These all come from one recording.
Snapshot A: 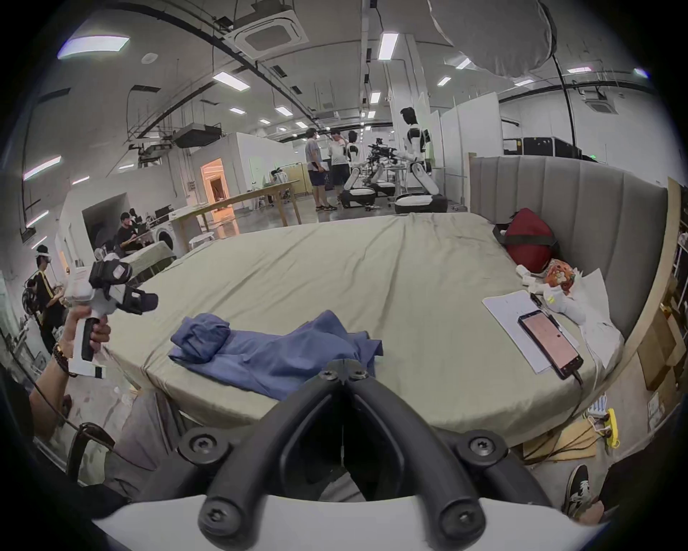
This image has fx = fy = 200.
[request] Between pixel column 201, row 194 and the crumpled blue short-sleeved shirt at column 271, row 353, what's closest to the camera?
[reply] It looks like the crumpled blue short-sleeved shirt at column 271, row 353 is nearer.
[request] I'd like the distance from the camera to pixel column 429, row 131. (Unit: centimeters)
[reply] It's roughly 201 cm from the lens.
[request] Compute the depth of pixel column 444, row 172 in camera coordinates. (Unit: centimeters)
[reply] About 347 cm from the camera.
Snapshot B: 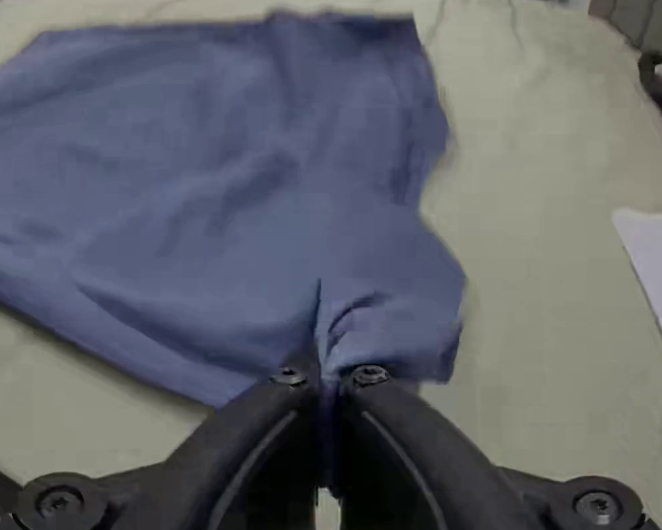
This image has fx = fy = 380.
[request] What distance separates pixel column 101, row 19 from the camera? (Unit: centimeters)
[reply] It's roughly 48 cm from the lens.
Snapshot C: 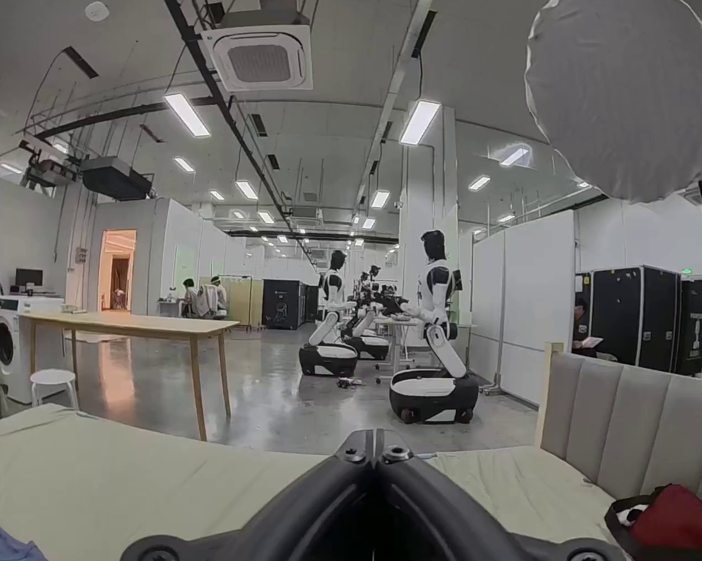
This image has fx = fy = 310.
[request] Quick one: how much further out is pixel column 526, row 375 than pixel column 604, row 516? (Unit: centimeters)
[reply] It's 215 cm farther away.
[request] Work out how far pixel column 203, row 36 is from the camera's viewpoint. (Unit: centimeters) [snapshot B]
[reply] Looks like 39 cm.
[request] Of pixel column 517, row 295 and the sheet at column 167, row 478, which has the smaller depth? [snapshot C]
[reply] The sheet at column 167, row 478, it seems.
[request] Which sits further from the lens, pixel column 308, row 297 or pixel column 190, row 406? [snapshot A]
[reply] That's pixel column 308, row 297.
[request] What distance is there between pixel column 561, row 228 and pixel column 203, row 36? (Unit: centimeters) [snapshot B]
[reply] They're about 44 cm apart.
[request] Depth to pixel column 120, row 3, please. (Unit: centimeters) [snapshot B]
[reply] I'd estimate 53 cm.
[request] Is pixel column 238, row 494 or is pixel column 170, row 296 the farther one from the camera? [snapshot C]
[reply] It would be pixel column 170, row 296.
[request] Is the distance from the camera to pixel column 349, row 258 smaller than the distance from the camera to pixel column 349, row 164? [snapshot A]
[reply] Yes.
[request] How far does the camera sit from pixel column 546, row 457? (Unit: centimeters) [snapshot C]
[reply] It's about 76 cm away.
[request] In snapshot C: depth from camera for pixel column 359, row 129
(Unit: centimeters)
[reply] Looks like 703 cm.
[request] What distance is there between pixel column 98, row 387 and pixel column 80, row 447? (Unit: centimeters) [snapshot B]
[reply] Looks like 3 cm.
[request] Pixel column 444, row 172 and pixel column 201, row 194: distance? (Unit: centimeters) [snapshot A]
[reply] roughly 827 cm
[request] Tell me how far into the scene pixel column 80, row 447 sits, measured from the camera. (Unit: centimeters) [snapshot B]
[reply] Depth: 15 cm.
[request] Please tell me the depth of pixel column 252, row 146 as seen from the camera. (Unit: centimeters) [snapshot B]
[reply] 27 cm from the camera.
